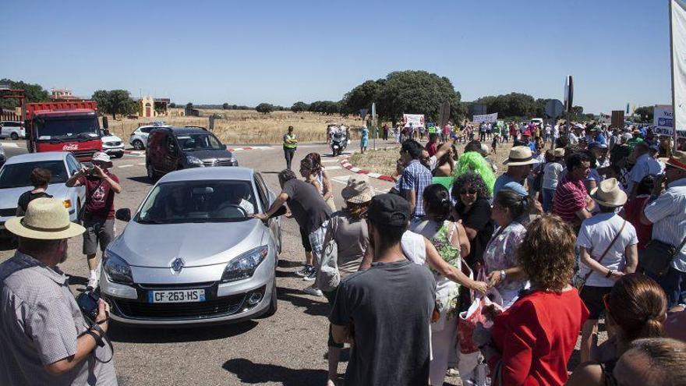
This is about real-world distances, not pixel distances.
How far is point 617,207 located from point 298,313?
11.7 feet

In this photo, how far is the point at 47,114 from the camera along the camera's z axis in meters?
20.0

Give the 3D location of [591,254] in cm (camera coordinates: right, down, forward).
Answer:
(205, 51, 436)

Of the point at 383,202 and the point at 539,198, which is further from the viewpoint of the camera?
the point at 539,198

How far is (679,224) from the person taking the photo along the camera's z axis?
4.58 m

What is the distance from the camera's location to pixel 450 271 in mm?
3646

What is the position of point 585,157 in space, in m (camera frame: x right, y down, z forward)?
(2.68, -0.39, 5.84)

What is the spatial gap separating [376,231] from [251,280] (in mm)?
2954

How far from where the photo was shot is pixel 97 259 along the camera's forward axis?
8.40m

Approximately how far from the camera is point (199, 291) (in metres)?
5.18

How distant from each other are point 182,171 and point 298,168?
15.2m

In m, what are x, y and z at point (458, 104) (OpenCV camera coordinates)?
(15.44, -11.75, 70.38)

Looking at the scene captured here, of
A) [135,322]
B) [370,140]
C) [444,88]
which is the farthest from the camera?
[444,88]

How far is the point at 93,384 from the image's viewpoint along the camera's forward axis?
9.09 feet

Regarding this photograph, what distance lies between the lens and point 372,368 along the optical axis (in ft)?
8.95

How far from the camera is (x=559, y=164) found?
855cm

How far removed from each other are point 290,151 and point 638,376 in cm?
1872

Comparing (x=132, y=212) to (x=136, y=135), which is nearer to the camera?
(x=132, y=212)

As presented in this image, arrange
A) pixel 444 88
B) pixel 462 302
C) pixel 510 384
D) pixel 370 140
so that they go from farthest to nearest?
pixel 444 88 → pixel 370 140 → pixel 462 302 → pixel 510 384

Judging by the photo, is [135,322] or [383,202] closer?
[383,202]

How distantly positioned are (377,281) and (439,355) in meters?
1.70

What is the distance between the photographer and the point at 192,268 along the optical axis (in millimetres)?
5219

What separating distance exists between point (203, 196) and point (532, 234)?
4.75 meters
